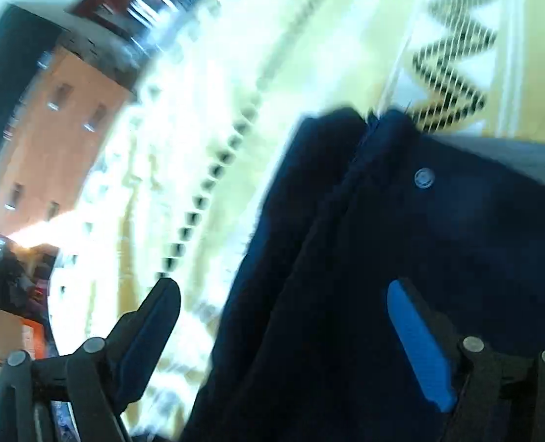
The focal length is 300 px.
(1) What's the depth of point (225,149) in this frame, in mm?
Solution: 298 millimetres.
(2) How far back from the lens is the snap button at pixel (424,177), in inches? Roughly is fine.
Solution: 6 inches.
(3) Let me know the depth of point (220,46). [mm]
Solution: 399 millimetres.
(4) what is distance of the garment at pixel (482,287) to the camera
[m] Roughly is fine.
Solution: 0.12 metres.
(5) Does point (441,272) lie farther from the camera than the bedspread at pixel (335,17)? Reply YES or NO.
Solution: NO.
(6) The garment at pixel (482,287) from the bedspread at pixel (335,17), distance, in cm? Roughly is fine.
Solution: 30 centimetres.
